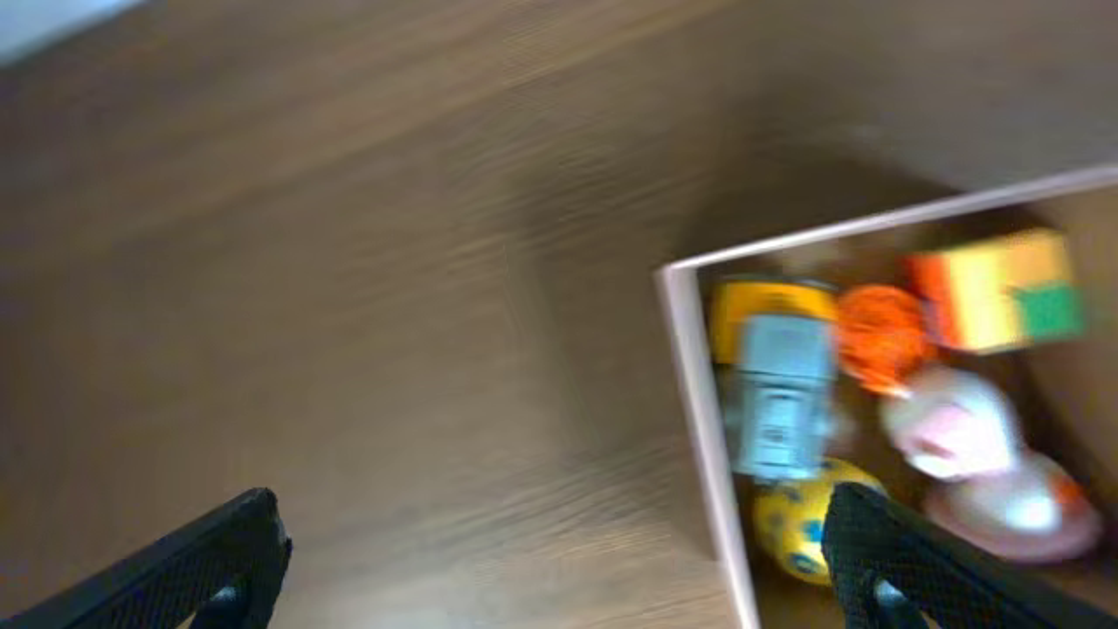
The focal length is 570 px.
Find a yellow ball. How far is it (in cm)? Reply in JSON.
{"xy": [790, 507], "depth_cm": 29.7}
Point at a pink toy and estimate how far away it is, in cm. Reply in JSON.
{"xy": [1010, 504], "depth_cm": 27.4}
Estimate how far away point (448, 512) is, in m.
0.37
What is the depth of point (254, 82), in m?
0.37
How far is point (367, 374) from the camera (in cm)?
37.3
